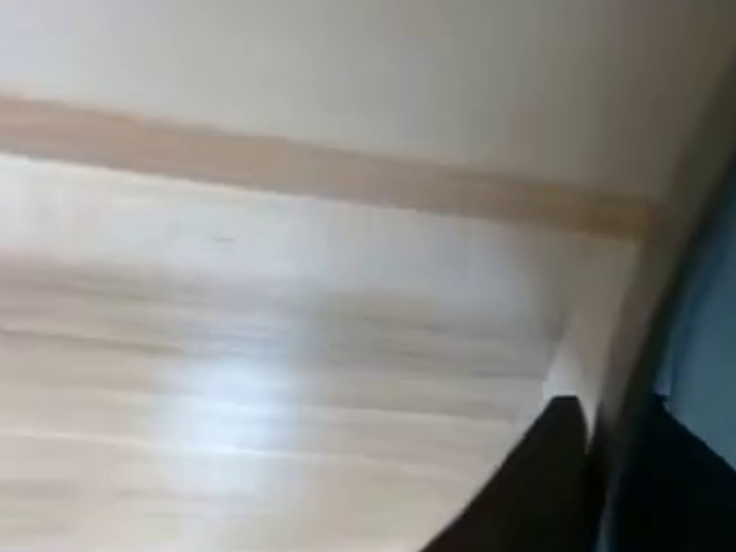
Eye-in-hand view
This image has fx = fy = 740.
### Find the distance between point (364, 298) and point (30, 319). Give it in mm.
46 mm

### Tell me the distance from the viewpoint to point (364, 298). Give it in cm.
10.8 cm

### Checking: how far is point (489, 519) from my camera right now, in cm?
6.5 cm

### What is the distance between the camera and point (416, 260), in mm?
103 mm

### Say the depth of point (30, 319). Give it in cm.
11.2 cm

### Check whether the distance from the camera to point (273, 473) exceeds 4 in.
yep

